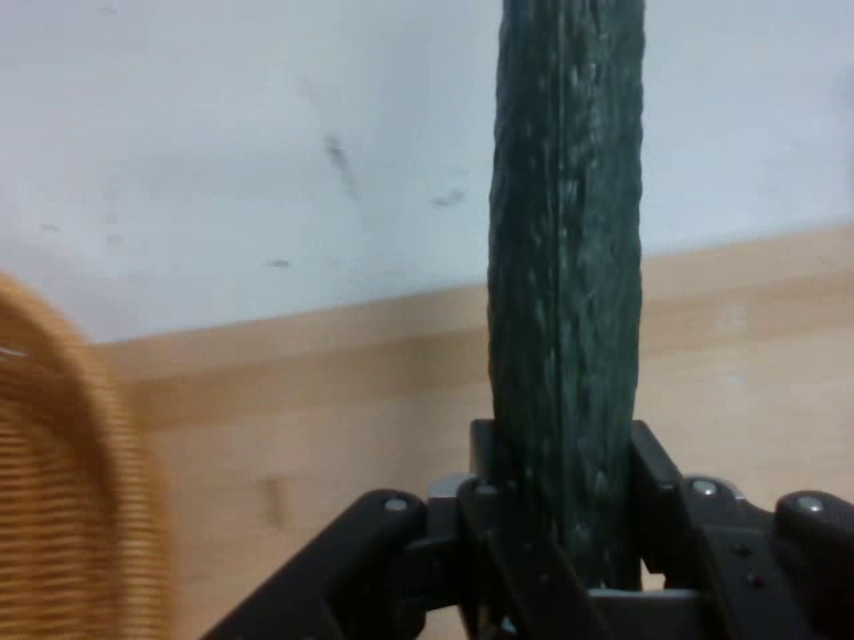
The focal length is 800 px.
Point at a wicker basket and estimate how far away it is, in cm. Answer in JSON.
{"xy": [84, 556], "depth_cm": 31.4}
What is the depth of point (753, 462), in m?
0.304
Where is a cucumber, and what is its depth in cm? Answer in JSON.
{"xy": [565, 196], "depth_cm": 15.5}
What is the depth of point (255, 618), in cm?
10.0
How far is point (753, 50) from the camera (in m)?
0.366
